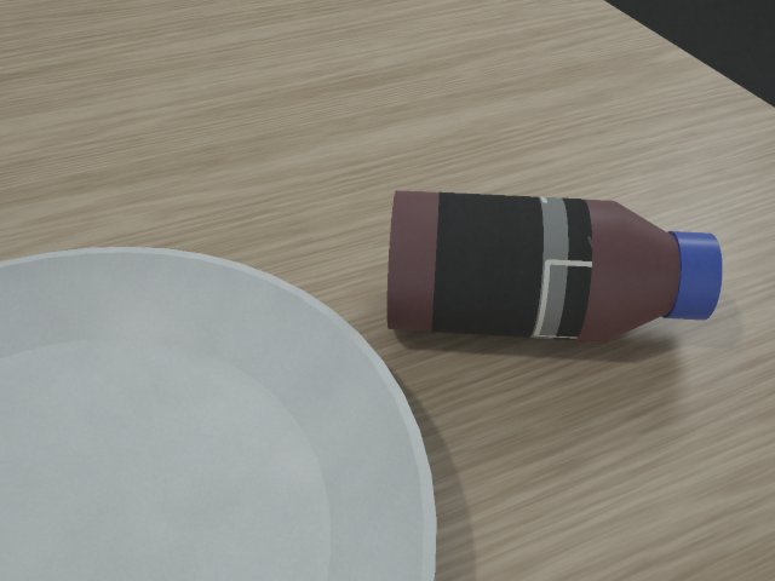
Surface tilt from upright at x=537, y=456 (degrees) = 90
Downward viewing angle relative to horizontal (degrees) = 43
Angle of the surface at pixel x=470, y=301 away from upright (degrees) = 11
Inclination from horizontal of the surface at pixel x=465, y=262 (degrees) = 48
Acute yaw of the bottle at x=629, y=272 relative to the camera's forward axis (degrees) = 85
